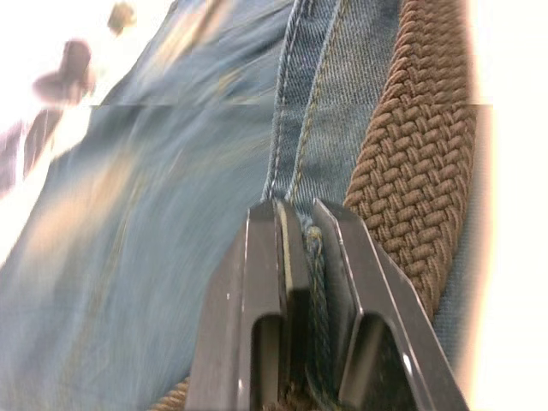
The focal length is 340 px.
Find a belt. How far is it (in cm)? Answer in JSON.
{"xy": [412, 170], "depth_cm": 9.0}
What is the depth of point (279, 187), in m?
0.11
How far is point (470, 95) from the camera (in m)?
0.10
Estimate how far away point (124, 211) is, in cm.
16.1
